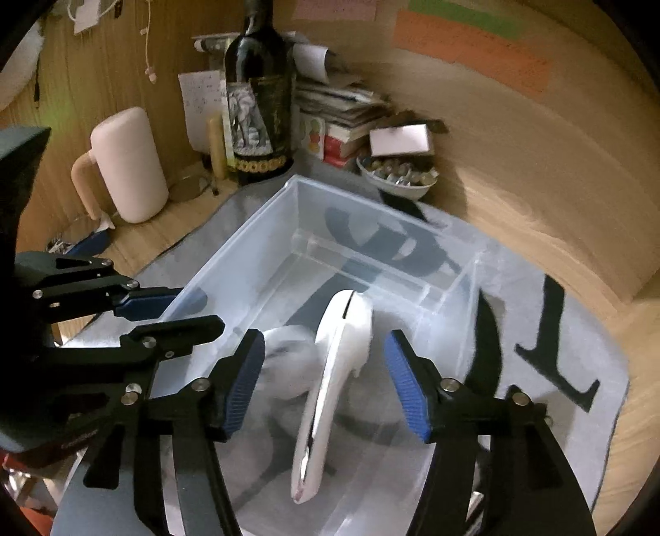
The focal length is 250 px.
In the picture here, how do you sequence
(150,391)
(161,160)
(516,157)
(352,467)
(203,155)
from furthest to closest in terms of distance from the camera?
1. (203,155)
2. (161,160)
3. (516,157)
4. (352,467)
5. (150,391)

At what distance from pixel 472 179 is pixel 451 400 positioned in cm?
33.4

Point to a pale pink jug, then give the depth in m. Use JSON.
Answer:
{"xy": [127, 164], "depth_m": 0.216}

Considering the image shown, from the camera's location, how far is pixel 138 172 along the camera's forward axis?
23.6 cm

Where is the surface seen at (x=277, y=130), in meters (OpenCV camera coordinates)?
(-0.050, -0.154, 0.241)

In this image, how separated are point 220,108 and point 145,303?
31.1 centimetres

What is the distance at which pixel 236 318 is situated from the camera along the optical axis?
0.198 m

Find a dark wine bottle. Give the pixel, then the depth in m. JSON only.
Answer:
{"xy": [258, 95], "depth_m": 0.199}

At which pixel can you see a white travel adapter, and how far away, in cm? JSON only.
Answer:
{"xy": [288, 358], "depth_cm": 16.4}

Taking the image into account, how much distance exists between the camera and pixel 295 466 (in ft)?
0.388

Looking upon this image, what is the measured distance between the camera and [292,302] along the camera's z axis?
0.704 ft

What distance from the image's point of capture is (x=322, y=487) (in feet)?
0.414

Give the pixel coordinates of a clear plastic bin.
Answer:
[247,256]

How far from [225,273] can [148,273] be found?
0.449 feet

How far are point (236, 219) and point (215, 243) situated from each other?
3.8 centimetres

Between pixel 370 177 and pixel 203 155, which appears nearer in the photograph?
pixel 370 177

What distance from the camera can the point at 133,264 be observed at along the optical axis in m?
0.242

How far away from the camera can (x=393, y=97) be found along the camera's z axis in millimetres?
289

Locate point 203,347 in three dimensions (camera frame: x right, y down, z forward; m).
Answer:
(-0.097, 0.061, 0.185)

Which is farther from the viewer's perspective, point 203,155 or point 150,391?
point 203,155

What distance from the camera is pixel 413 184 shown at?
28.2 cm
